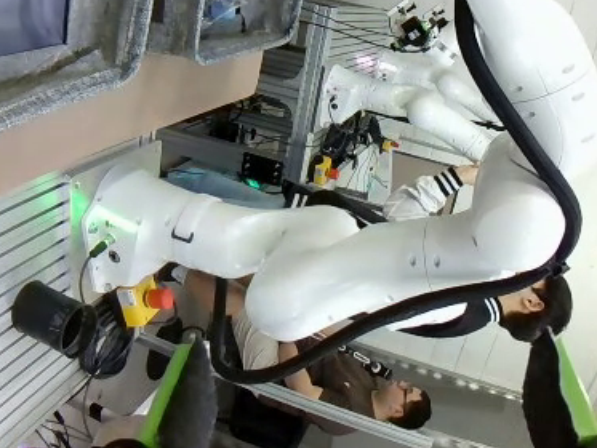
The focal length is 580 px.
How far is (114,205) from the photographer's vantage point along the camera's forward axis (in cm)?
84.8

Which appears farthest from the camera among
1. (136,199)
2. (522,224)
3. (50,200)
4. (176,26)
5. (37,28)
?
(136,199)

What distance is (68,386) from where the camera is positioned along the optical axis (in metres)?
0.949

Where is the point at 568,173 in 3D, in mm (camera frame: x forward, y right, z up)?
(497, 250, 46)

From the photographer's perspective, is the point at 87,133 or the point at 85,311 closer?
the point at 87,133

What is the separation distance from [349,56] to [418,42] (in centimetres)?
26.7

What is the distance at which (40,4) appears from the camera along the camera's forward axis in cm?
44.7

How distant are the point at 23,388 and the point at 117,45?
1.923 feet

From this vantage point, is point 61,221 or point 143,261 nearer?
point 61,221

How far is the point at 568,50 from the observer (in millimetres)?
456

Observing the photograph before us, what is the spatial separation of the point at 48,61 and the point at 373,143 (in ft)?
6.956

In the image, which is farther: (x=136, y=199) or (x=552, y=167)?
(x=136, y=199)

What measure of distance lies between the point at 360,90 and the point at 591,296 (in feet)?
7.852

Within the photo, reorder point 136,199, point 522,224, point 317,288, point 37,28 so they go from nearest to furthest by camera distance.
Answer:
point 37,28 < point 522,224 < point 317,288 < point 136,199

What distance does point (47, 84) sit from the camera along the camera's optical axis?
1.457 ft

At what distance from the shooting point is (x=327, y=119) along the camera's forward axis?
1928mm

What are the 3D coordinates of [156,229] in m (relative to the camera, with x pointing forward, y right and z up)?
(0.840, -0.210, -0.009)

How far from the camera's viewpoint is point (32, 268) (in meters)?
0.772

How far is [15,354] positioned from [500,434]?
134.65 inches

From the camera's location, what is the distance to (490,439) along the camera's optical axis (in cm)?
344.9

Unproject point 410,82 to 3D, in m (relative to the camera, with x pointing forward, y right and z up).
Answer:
(1.934, 0.383, 0.487)

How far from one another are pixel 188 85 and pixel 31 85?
33.3 centimetres

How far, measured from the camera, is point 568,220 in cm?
50.3
